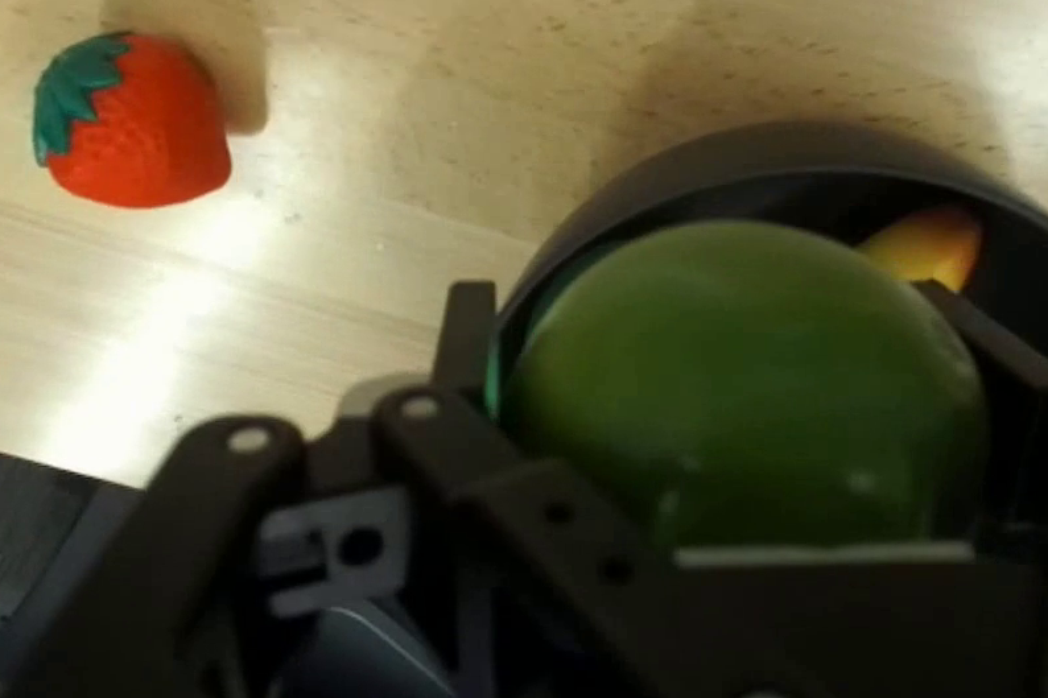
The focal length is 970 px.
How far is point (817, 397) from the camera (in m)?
0.119
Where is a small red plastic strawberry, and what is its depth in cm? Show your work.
Location: (151, 129)
Edges: (115, 33), (138, 207)
Size in the image = √((138 − 115)² + (207 − 33)²) = 176 px
Physical size ≈ 4.4 cm
Depth = focal length × physical size ÷ size in the image = 970 × 4.4 ÷ 176 = 24.2 cm
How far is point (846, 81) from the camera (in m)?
0.250
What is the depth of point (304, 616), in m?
0.113
